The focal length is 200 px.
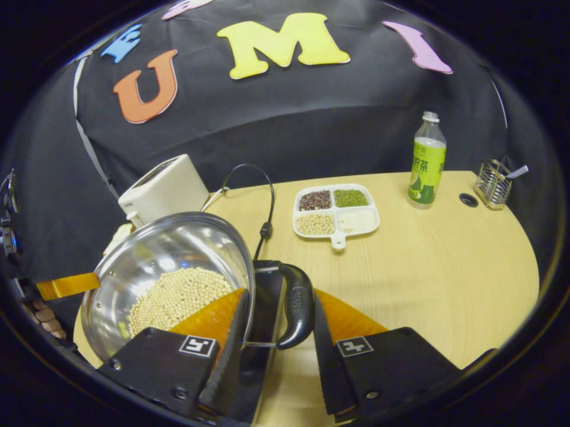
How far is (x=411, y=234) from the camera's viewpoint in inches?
11.13

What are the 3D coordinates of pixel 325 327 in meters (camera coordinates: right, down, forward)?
(0.023, 0.069, 0.084)

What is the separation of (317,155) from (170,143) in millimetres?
501

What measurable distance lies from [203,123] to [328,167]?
0.431 m

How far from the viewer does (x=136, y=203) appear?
28.5cm

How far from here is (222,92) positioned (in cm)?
43.7

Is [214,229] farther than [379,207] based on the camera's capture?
No

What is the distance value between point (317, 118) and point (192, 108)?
15.25 inches

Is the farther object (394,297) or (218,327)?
(394,297)

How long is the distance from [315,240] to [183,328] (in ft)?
0.917

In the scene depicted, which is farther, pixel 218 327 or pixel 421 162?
pixel 421 162

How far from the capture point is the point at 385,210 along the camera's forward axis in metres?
0.349

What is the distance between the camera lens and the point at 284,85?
0.425 metres

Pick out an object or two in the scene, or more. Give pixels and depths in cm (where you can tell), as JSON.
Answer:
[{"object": "green bottle", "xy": [427, 160], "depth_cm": 25.3}, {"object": "black cable", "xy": [265, 231]}, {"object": "cooktop", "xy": [268, 284], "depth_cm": 20.7}, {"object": "wire holder", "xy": [493, 182]}, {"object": "pot", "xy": [162, 261], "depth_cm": 22.2}]

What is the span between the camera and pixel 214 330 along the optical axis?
0.252 ft

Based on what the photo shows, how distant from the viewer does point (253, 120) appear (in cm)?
50.1

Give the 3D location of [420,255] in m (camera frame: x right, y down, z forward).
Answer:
(0.220, 0.074, 0.244)

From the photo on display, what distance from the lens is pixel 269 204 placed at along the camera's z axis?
1.464 ft
